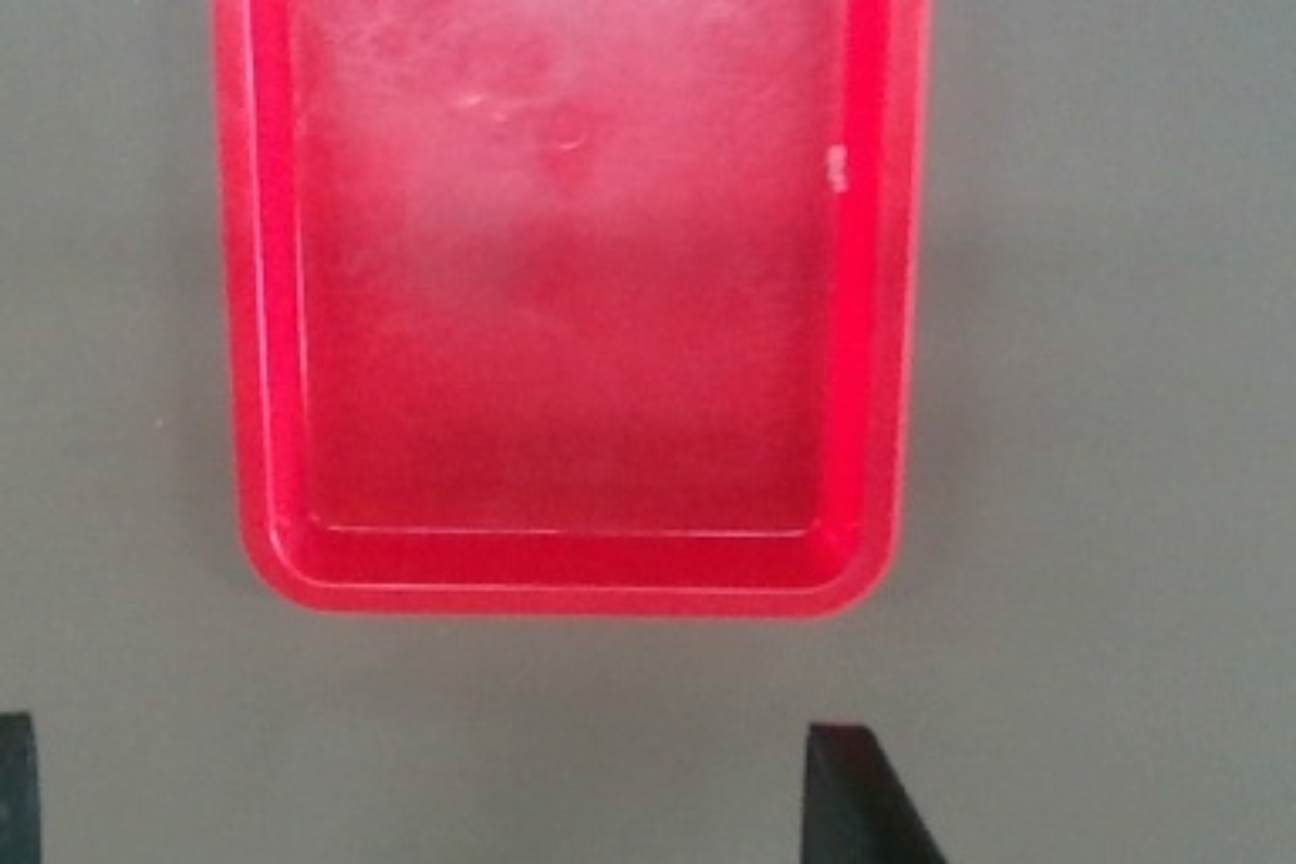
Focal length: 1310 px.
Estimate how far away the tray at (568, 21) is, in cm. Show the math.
True span ≈ 26.6 cm
Edges: (224, 183), (916, 183)
Span in pixels = 916 - 224 = 692 px
Distance from the camera = focal length × true span / span in pixels = 1310 × 26.6 / 692 = 50.4 cm
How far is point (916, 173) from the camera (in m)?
0.500
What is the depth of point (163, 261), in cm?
54.0
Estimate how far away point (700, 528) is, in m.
0.551
